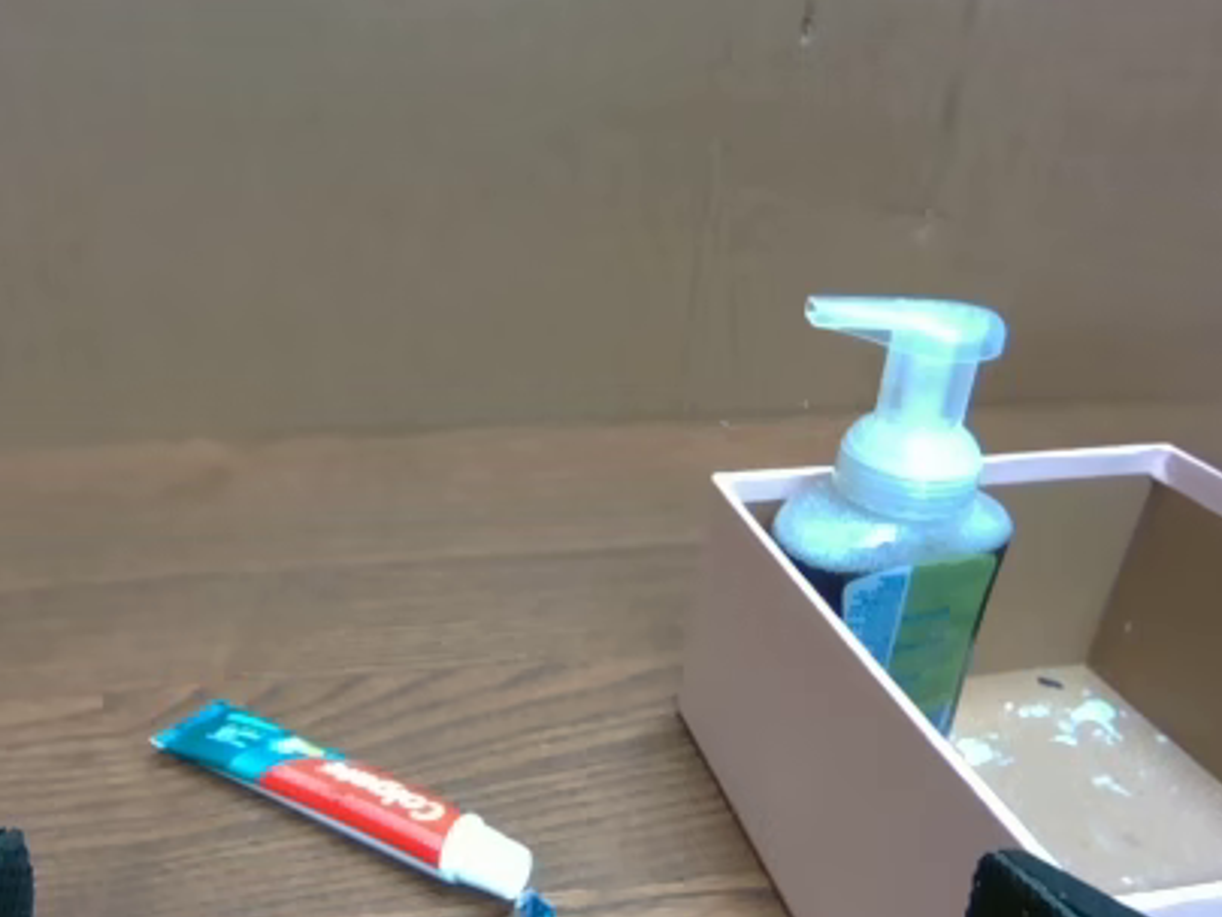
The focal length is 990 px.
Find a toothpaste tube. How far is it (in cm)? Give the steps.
Pixel: (231, 742)
Edges: (331, 828), (361, 762)
Size in the image = sqrt((361 - 331)^2 + (828 - 762)^2) = 72 px
Actual size: about 2.3 cm
Depth = focal length * actual size / size in the image = 990 * 2.3 / 72 = 31.6 cm
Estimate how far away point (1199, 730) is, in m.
0.36
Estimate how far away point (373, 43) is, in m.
0.51
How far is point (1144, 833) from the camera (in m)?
0.33
